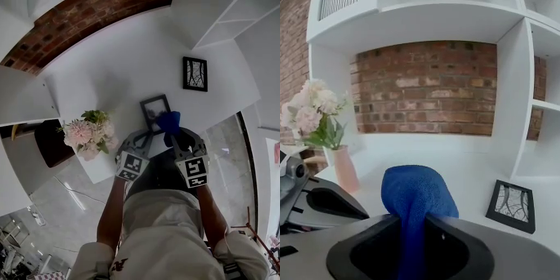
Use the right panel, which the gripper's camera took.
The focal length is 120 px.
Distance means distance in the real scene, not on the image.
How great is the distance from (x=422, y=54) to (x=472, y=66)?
246mm

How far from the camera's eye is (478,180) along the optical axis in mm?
360

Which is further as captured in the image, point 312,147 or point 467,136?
point 312,147

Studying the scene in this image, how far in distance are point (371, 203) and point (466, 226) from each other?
0.269 m

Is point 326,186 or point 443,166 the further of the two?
point 443,166

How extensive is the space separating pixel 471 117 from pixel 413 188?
0.599 meters

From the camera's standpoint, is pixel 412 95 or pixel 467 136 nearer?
pixel 467 136

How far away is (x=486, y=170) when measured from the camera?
0.420 meters

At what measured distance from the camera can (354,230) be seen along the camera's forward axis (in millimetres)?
59

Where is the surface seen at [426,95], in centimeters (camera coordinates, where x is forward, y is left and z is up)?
(61.4, -3.4, 22.4)

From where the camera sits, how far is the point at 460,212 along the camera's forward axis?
0.245 metres

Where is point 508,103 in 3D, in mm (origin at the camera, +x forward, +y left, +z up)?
(396, -319, 139)

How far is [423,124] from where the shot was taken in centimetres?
66.0

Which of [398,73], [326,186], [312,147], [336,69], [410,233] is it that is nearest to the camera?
[410,233]

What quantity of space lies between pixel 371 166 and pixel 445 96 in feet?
1.553

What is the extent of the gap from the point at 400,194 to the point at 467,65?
0.651 m

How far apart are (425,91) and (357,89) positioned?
0.393 meters

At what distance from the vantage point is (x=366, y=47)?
48.3 centimetres

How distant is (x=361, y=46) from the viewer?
1.522ft

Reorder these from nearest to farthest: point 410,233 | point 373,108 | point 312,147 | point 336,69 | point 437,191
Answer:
1. point 410,233
2. point 437,191
3. point 336,69
4. point 373,108
5. point 312,147

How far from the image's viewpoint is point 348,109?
57.0 centimetres

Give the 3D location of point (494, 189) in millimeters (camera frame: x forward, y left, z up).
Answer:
(300, -210, -134)

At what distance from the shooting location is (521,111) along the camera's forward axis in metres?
0.317
